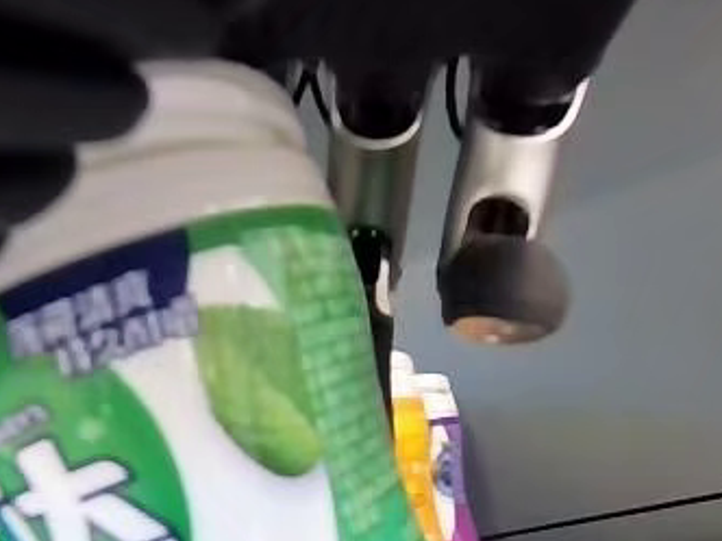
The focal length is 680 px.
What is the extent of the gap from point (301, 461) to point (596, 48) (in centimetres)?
5.9

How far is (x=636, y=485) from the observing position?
284mm

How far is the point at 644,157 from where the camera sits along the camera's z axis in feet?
1.034

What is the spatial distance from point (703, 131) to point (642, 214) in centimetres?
3.9

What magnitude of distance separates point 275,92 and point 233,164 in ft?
0.041

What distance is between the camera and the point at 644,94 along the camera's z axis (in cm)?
32.1

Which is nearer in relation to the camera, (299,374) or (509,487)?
(299,374)

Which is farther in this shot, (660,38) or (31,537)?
(660,38)

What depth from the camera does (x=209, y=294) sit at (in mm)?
67

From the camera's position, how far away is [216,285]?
0.067 metres

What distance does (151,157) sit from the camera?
68 mm

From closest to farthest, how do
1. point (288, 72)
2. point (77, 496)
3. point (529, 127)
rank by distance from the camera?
point (77, 496)
point (288, 72)
point (529, 127)

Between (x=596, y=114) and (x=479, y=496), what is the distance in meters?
0.174

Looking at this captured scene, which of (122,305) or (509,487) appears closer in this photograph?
(122,305)

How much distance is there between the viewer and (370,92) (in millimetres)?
117

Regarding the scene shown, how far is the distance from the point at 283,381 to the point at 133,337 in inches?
0.61

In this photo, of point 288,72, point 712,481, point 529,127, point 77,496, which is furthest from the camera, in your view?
point 712,481

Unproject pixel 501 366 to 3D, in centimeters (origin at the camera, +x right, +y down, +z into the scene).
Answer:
(6.2, 4.3, 30.6)

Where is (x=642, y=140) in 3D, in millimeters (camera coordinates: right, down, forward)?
(118, -52, 317)

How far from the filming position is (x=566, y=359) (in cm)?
30.2

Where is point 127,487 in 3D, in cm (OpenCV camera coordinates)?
(-2.3, 2.1, 6.4)

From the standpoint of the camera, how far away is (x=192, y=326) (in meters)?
0.066

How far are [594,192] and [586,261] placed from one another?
0.030m
